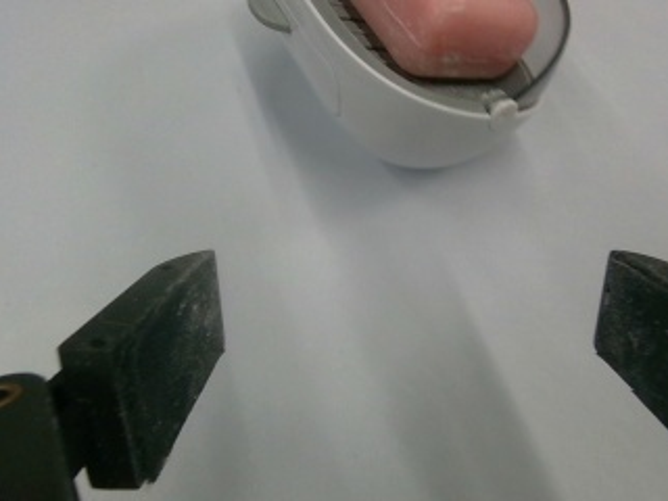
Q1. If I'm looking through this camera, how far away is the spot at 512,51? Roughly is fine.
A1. I'd estimate 14 cm.

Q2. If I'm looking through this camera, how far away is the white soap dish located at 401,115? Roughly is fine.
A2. I'd estimate 13 cm.

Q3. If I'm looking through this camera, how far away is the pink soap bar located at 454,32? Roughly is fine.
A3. I'd estimate 13 cm.

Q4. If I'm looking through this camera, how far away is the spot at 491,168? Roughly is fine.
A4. I'd estimate 18 cm.

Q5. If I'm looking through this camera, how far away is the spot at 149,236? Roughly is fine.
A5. I'd estimate 18 cm.

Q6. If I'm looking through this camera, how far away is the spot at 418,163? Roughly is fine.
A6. I'd estimate 15 cm.

